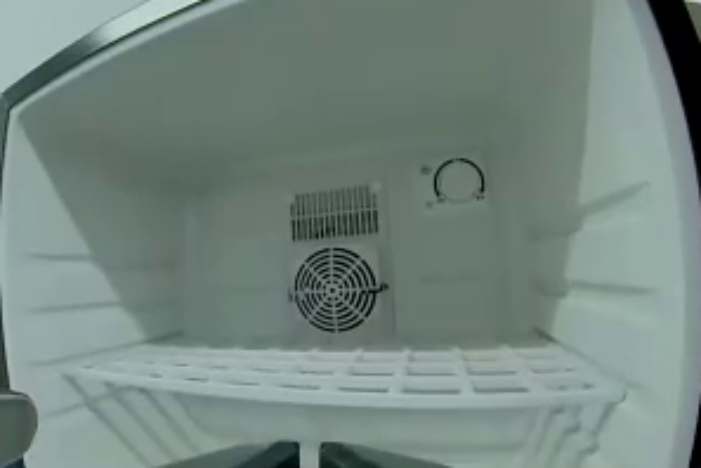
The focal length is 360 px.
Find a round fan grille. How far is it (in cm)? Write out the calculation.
Position in the image: (336, 287)
Opposite edges: (305, 258), (365, 318)
Apparent span = sqrt((365 - 305)^2 + (318 - 258)^2) = 85 px
Real span ≈ 8.4 cm
Distance from the camera = focal length * real span / apparent span = 360 * 8.4 / 85 = 35.6 cm
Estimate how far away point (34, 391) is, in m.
0.225
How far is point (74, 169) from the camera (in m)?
0.263
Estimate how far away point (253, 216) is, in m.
0.381
